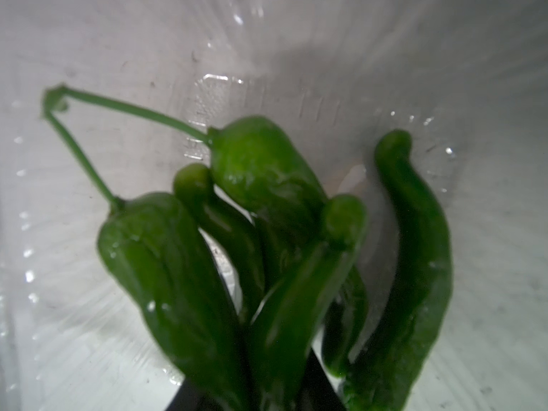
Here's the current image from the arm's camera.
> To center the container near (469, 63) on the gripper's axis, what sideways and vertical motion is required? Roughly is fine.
Go 7 centimeters right and 9 centimeters up.
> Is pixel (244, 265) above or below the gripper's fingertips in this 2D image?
In the 2D image, pixel (244, 265) is above the gripper's fingertips.
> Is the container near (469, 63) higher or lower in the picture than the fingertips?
The container near (469, 63) is higher in the picture.
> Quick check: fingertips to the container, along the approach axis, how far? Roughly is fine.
2 centimeters.
